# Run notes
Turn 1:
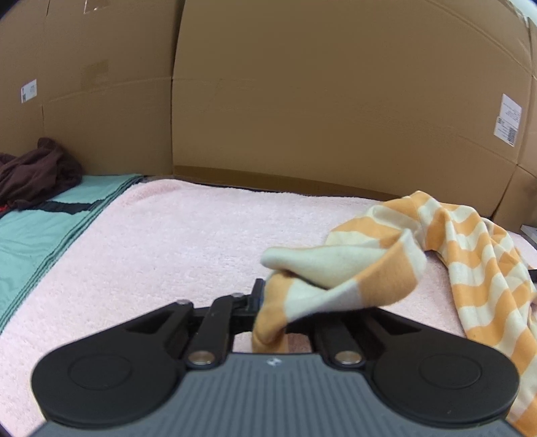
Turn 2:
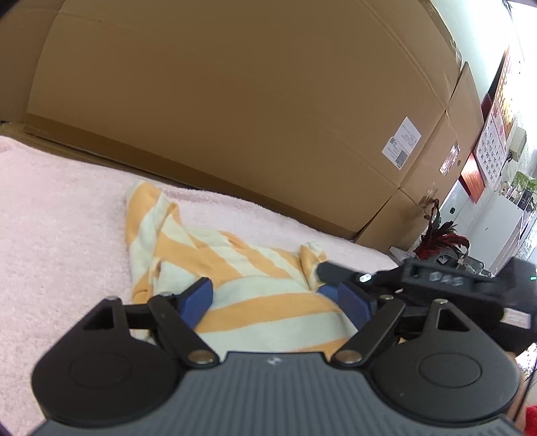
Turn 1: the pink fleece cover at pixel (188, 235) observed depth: 252 millimetres
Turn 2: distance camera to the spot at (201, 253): 203 millimetres
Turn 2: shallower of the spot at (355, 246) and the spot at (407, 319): the spot at (407, 319)
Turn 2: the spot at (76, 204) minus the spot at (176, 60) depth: -65 millimetres
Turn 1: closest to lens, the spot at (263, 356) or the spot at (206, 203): the spot at (263, 356)
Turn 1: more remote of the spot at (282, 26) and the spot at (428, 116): the spot at (428, 116)
